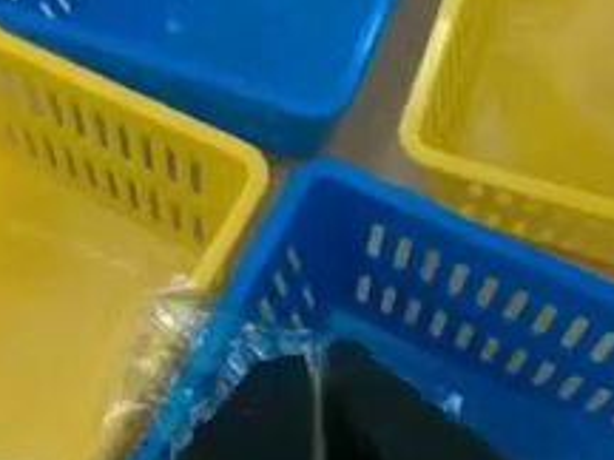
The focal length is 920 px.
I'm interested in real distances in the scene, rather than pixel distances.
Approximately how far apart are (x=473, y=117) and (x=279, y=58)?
6.2cm

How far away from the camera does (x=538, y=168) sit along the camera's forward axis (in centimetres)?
27.2

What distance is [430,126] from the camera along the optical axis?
0.224m

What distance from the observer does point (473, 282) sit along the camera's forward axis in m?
0.214

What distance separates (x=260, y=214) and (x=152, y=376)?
0.154 ft

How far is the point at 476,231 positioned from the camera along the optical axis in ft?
0.666

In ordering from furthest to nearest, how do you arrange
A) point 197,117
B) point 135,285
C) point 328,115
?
point 135,285, point 197,117, point 328,115

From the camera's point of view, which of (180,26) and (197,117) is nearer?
(197,117)

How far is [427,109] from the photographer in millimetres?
216

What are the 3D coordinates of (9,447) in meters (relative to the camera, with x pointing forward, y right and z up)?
(0.241, -0.080, -0.058)

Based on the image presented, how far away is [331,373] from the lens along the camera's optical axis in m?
0.098

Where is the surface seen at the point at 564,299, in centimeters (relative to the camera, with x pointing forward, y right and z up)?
(20.4, 5.5, -1.5)

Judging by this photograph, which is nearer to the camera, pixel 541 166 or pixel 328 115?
pixel 328 115

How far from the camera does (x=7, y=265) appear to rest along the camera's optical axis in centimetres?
26.1

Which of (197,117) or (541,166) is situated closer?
(197,117)

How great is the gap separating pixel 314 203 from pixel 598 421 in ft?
0.304

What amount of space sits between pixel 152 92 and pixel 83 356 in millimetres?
76

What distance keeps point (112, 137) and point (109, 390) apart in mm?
68

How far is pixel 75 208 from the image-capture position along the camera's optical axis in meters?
0.267

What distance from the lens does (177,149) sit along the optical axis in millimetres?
220

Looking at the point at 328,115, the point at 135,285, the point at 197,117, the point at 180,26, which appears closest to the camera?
the point at 328,115

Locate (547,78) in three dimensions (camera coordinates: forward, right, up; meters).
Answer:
(0.284, 0.071, 0.046)
